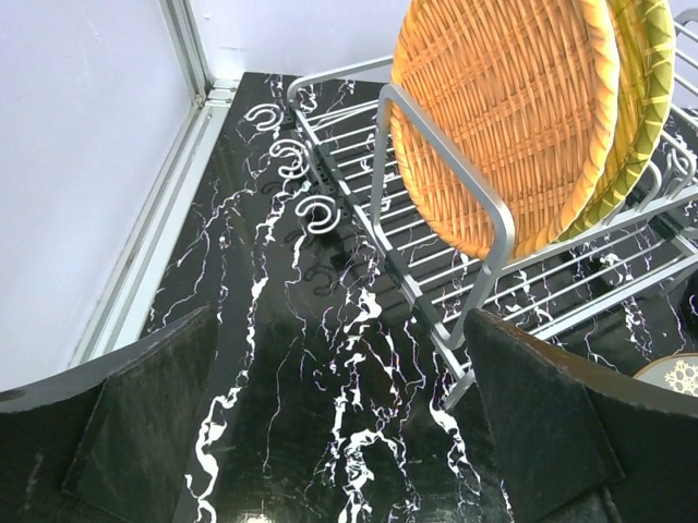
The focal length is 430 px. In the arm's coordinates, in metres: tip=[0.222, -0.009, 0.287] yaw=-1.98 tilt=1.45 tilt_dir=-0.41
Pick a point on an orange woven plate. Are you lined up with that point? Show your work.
Orange woven plate: at (515, 76)
Going straight down, the gripper lands at: (342, 459)
Gap right in the image ≈ 0.088 m
Gap up in the image ≈ 0.141 m
Image right, in the arm's axes = (cos(yaw), sin(yaw)) = (cos(-1.98), sin(-1.98)) = (-0.398, -0.917)
Image up, in the arm's axes = (-sin(yaw), cos(yaw)) = (0.917, -0.398)
Move = gap right · image right + gap up · image up = 0.088 · (-0.398, -0.917) + 0.141 · (0.917, -0.398) = (0.094, -0.137) m
New position = tip + move = (0.222, -0.009) + (0.094, -0.137) = (0.316, -0.146) m
Distance to move = √(0.094² + (-0.137)²) = 0.166 m
Lined up (within 0.02 m)? 0.166 ≥ 0.02, so no
